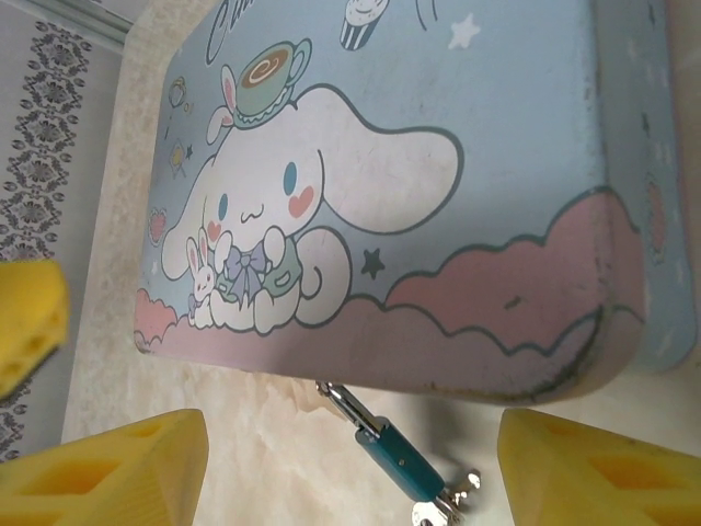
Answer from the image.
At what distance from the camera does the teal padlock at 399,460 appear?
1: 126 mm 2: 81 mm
1: 126 mm
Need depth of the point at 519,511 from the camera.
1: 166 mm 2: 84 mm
2: 84 mm
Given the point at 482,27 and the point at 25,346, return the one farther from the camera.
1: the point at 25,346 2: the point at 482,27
1: the point at 25,346
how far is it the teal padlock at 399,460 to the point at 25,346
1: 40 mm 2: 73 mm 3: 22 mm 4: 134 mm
4: 134 mm
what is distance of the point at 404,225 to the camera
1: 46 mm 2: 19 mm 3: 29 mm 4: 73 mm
4: 73 mm
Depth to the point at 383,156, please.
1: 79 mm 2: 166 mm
1: 79 mm
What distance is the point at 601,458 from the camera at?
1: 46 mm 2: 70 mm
2: 70 mm
